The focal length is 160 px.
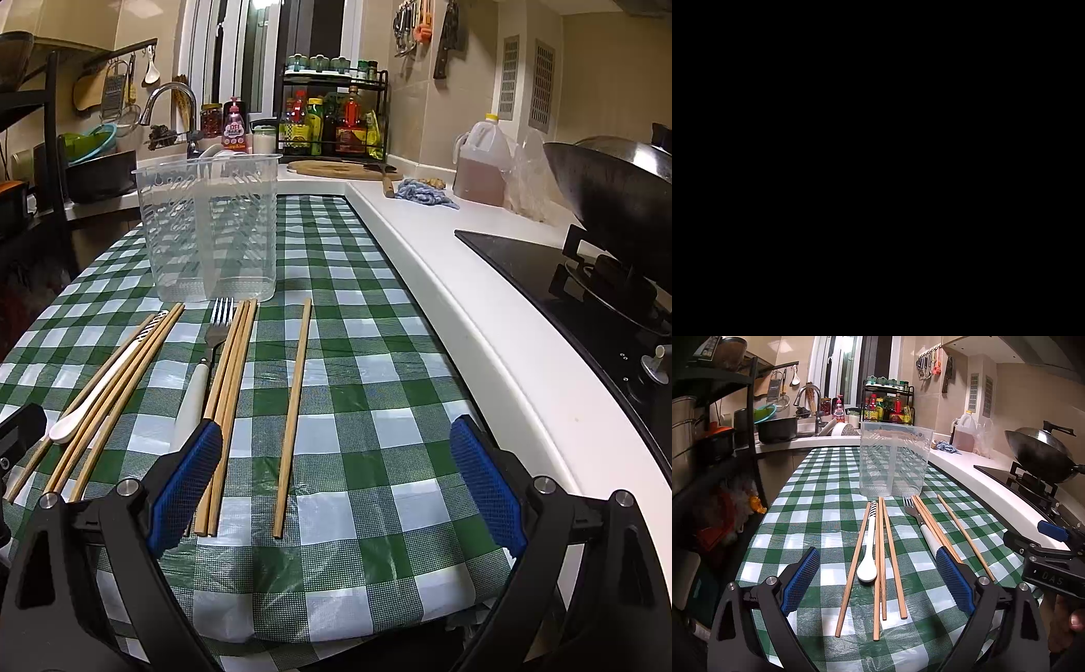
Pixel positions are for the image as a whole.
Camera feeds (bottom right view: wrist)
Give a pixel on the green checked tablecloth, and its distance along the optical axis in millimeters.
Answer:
(816, 517), 261 millimeters

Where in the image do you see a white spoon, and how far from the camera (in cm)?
(869,550), 20.4 cm

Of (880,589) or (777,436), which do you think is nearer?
(880,589)

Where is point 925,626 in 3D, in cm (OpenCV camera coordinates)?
(4.7, 12.2, 12.0)

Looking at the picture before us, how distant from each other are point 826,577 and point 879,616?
76mm

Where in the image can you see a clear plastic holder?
[894,460]

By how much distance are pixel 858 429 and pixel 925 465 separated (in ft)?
3.257

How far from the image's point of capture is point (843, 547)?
212 millimetres

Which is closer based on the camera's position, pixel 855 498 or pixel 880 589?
pixel 880 589

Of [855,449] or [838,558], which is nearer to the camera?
[838,558]

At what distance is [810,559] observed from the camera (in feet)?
0.319

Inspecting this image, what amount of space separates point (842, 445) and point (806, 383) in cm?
82.6

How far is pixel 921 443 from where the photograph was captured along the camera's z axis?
0.299 m

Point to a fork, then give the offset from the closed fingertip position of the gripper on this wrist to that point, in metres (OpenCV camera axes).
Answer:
(921,522), offset (0.072, -0.004, 0.132)

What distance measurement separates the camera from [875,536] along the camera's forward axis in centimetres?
23.5

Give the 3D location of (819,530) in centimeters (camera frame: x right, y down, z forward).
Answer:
(-9.4, 4.1, 23.5)

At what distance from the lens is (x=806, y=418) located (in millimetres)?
956

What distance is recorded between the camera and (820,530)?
0.235 metres

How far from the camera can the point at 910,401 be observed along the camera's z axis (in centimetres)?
110.7

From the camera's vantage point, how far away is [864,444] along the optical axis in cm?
28.7

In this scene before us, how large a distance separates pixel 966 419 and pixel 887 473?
75.7 centimetres
